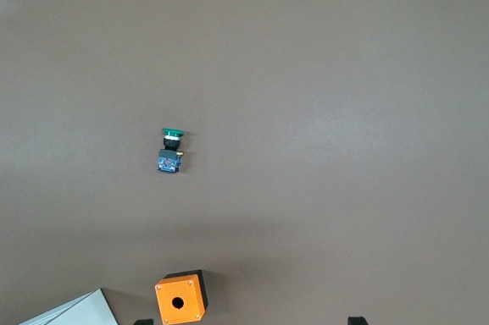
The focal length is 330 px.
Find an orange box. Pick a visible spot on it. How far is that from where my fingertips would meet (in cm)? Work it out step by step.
Where the fingertips would meet: pixel (251, 323), depth ≈ 16.4 cm
Orange box: pixel (181, 295), depth ≈ 58.9 cm
Ahead = object depth − fingertip depth = 58.9 − 16.4 = 42.5 cm
Right of the fingertips ≈ -15.4 cm
Down from the fingertips ≈ 10.5 cm
Total distance = √(ahead² + right² + down²) = √(42.5² + (-15.4)² + 10.5²) = 46.4 cm
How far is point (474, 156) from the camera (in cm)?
60.4
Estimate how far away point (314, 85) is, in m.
0.60
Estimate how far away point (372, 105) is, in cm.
60.0
